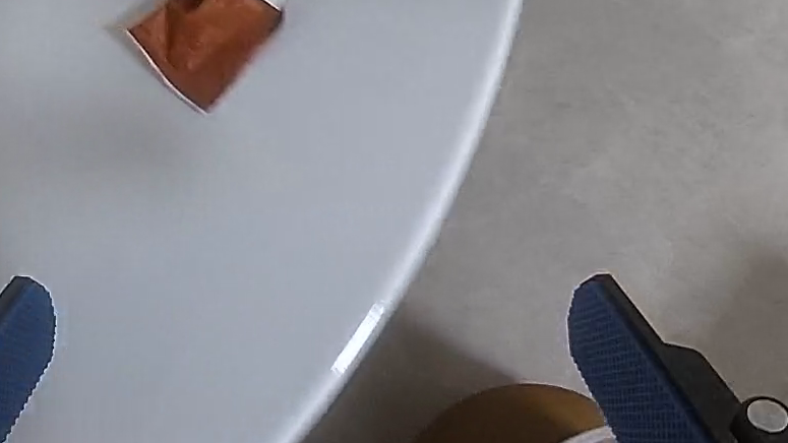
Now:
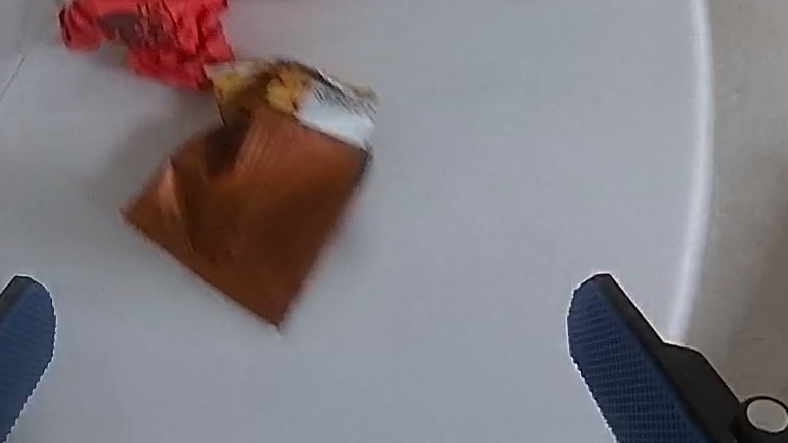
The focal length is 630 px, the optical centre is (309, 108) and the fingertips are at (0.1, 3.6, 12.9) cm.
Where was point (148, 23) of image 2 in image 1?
out of view
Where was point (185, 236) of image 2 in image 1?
[163, 52]
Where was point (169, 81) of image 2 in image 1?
out of view
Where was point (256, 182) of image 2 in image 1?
[211, 18]
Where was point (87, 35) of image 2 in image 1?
out of view
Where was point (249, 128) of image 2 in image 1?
out of view
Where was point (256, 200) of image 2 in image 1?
[209, 31]
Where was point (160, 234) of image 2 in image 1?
[148, 48]
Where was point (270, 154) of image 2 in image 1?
[223, 4]
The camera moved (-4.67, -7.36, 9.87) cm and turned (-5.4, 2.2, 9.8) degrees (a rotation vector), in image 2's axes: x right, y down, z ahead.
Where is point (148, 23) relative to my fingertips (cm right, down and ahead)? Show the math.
In image 1: out of view, so can't triangulate
Depth ≈ 16.5 cm
Right of the camera = (x - centre x) · depth / focal length = (148 - 309) · 16.5 / 630 = -4.2 cm
Down from the camera = (y - centre y) · depth / focal length = (23 - 108) · 16.5 / 630 = -2.2 cm
Offset = (right, down, depth) - fingertips = (-4.2, -2.2, 16.5) - (0.1, 3.6, 12.9) = (-4.3, -5.8, 3.6) cm
Between the fingers? no
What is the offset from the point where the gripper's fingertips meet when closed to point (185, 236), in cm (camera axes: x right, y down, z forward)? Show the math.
In image 1: (163, 52)
Lens distortion: small
With the camera's turn undone = (163, 52) rotated by (5.4, -2.2, -9.8) degrees = (123, 19)
Shift in y = 19 - 236 = -217 px
Pixels from centre = 19 - 108 = -89 px
Depth = (focal length · move down - pixels from centre · move ahead) / shift = (630 · (-7.36) - (-89) · 9.87) / (-217) = (-4636.8 - (-878.43)) / (-217) = -3758.37 / (-217) = 17.3 cm
Right of the camera = (x - centre x) · depth / focal length = (185 - 309) · 17.3 / 630 = -3.4 cm
Down from the camera = (y - centre y) · depth / focal length = (236 - 108) · 17.3 / 630 = 3.5 cm
Offset = (right, down, depth) - fingertips = (-3.4, 3.5, 17.3) - (0.1, 3.6, 12.9) = (-3.5, -0.1, 4.4) cm
Between the fingers? no
